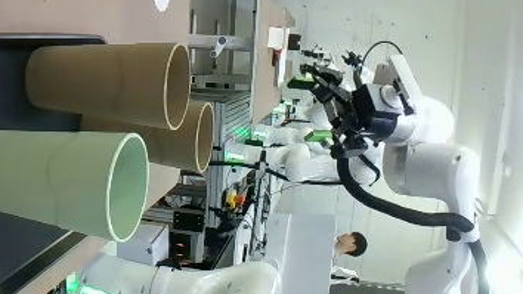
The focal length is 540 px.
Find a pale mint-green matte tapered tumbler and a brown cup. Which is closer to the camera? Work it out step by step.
Pale mint-green matte tapered tumbler: at (81, 182), depth ≈ 37.8 cm
Brown cup: at (120, 83), depth ≈ 48.2 cm
Compare the depths: 37.8 < 48.2
Closer to the camera: pale mint-green matte tapered tumbler
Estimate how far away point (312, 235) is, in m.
2.607
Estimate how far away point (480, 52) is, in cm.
414.7
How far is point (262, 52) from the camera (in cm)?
234.4
